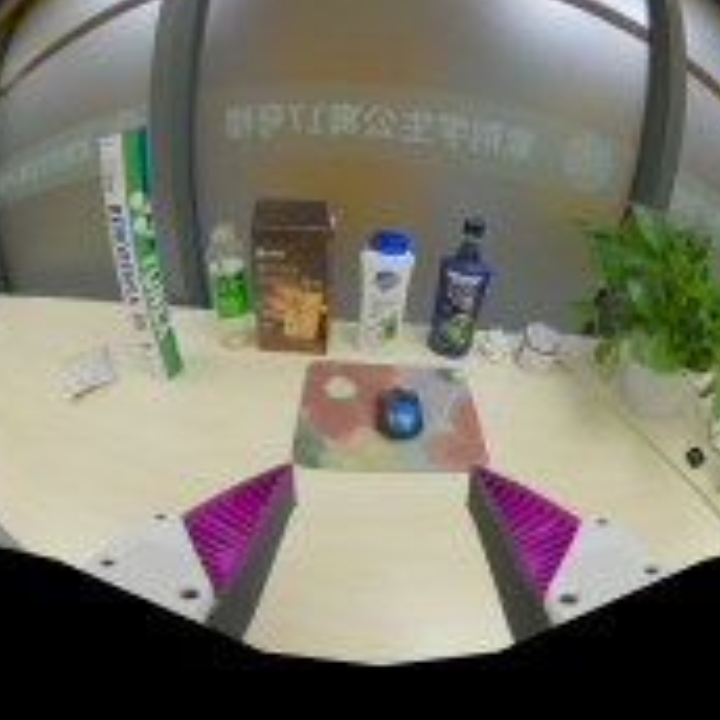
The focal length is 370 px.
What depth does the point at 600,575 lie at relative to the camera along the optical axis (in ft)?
0.212

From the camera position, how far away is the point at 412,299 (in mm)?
783

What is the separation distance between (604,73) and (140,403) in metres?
1.037

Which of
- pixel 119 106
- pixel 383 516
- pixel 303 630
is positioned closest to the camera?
pixel 303 630

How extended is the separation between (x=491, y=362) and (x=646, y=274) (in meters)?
0.316

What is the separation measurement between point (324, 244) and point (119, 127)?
0.589 m

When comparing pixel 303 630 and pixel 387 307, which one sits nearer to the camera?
pixel 303 630

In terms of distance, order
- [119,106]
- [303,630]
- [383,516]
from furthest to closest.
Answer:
[119,106] → [383,516] → [303,630]

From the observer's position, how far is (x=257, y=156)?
1.992 ft

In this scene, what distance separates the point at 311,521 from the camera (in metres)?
0.383

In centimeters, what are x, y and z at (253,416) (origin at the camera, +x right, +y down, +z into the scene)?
(-15.1, 8.1, 50.1)

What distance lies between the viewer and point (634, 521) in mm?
357

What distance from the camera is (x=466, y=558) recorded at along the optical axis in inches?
13.71

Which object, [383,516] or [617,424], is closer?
[383,516]

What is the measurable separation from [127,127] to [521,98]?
804mm

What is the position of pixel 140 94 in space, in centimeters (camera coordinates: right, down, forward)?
(-47.2, -53.2, 49.0)

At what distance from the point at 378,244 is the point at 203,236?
0.436m

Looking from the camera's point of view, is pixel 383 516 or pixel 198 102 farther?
pixel 198 102

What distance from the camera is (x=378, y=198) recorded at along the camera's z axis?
0.652 metres

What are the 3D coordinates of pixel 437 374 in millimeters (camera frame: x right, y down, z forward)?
(126, 25, 590)

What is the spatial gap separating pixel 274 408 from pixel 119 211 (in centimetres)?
34.9

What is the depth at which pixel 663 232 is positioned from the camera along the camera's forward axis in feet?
1.238

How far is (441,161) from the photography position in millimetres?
595
